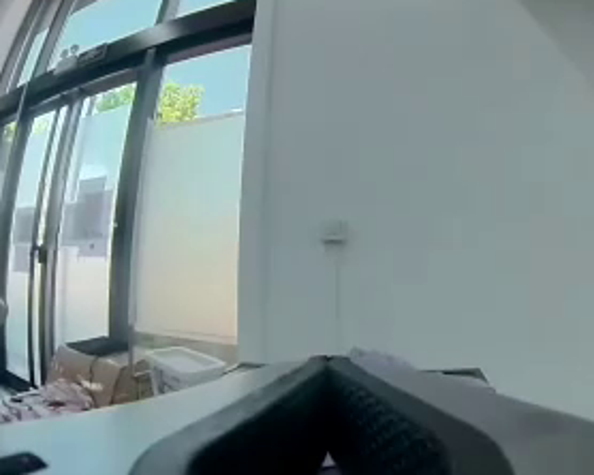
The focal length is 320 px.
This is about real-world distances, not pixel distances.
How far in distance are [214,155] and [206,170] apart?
0.098 meters

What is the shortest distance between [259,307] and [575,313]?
1138 millimetres

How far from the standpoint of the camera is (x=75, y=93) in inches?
93.48

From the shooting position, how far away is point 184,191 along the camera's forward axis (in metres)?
1.832

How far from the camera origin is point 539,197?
3.060 ft

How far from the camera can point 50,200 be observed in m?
2.288

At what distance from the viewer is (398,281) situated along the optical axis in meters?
1.072

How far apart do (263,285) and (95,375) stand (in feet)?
2.861

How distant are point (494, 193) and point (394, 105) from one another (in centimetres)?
50.0

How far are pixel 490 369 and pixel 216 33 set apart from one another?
2.332 metres

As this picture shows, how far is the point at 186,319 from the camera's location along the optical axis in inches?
68.57

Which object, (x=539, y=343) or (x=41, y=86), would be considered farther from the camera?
(x=41, y=86)

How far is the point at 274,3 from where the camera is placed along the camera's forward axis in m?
1.386

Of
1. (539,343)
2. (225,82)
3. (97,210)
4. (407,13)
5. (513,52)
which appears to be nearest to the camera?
(539,343)

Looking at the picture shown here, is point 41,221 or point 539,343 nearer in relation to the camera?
point 539,343

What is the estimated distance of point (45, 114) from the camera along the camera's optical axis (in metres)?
2.534

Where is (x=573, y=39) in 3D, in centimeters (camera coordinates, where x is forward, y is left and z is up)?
(90.5, -114.1, 80.9)

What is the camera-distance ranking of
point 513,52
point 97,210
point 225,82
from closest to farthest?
point 513,52, point 225,82, point 97,210

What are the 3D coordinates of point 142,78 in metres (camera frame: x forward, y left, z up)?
(2.045, 1.128, 1.107)

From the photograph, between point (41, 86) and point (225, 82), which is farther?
point (41, 86)

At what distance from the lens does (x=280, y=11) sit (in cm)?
136.3

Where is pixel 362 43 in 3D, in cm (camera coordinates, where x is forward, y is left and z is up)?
(120.4, -26.6, 82.1)

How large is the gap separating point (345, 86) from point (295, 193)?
0.484 meters
